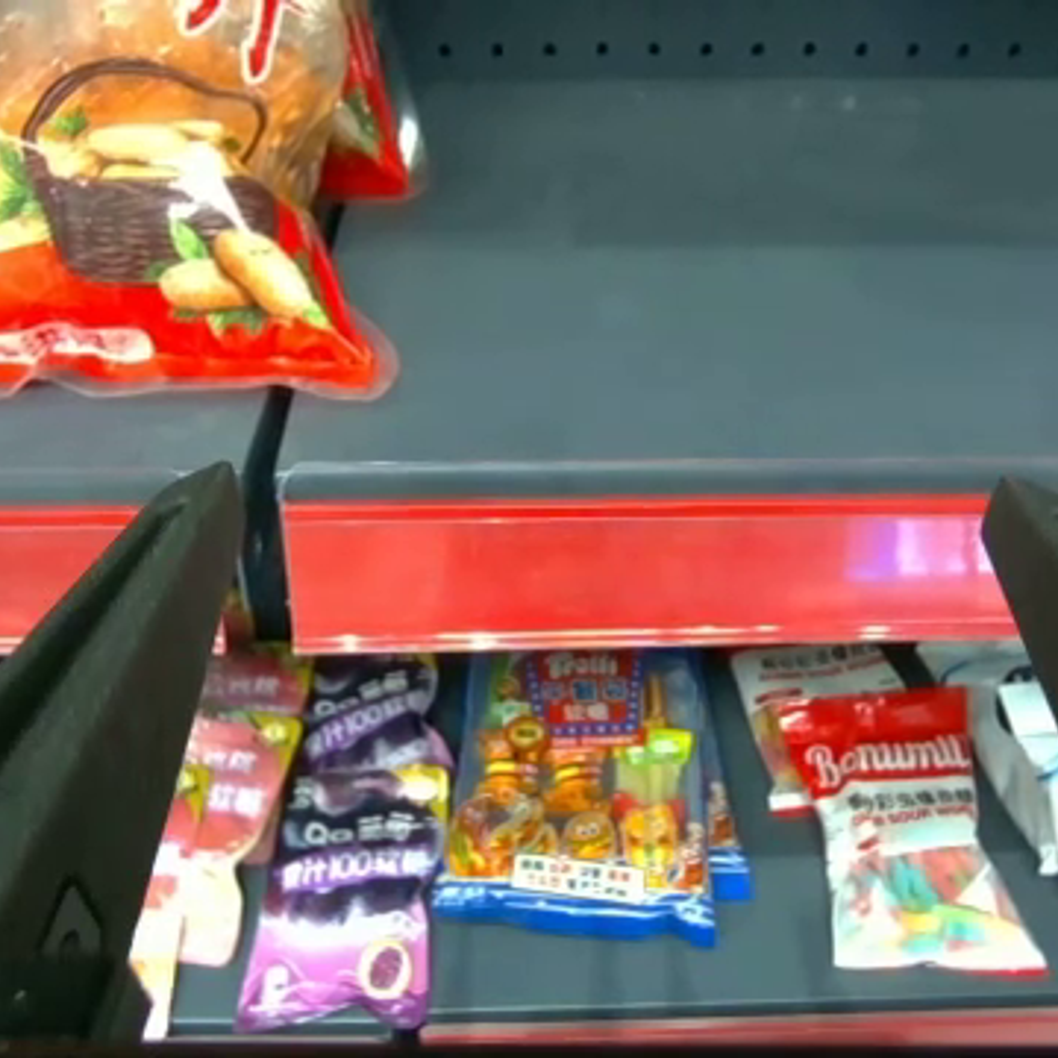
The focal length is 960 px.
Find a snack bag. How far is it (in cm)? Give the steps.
Location: (580, 821)
Edge pixels: (459, 778), (705, 801)
Span in pixels = √((705 − 459)² + (801 − 778)²) = 247 px
Real span ≈ 12.9 cm
Distance = focal length × real span / span in pixels = 960 × 12.9 / 247 = 50.1 cm
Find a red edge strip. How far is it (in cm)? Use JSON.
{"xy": [624, 571], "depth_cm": 23.3}
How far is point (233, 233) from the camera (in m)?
0.238
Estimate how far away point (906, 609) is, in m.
0.243
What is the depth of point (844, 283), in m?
0.296
